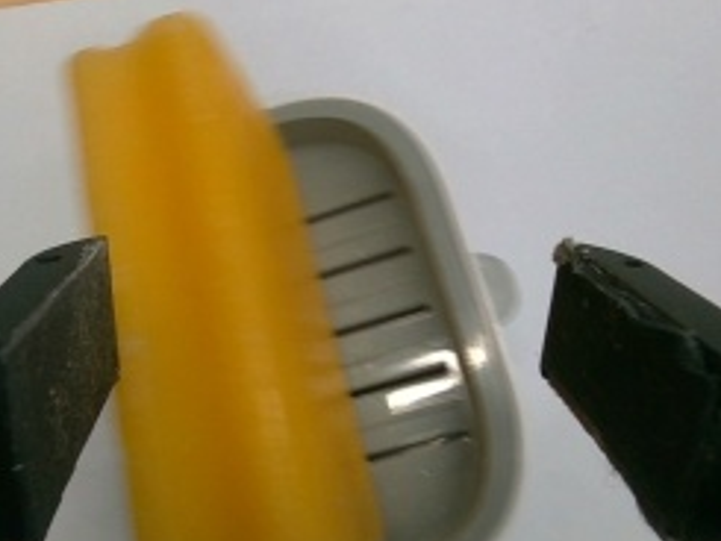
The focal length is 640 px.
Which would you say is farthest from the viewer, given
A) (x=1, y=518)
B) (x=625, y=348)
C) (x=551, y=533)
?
(x=551, y=533)

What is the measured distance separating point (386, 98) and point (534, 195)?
64 mm

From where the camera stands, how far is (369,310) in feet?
0.564

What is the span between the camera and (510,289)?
0.213 meters

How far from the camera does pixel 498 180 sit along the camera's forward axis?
24.0cm

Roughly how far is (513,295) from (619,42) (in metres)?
0.128

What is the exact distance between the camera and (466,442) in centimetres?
15.8

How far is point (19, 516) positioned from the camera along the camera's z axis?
0.237 feet

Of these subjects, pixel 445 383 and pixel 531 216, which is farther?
pixel 531 216

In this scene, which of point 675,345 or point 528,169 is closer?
point 675,345

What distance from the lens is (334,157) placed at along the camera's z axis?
0.604 ft

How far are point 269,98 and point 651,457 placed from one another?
0.181 metres

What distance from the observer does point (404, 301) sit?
0.563 ft

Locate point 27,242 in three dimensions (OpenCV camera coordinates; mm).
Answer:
(-104, -9, 189)

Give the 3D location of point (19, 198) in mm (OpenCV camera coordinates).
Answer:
(-109, -23, 194)

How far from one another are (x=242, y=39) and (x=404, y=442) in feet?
0.519

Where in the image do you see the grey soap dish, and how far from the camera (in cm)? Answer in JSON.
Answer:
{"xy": [434, 371], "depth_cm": 16.5}

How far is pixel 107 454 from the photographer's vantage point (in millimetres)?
175
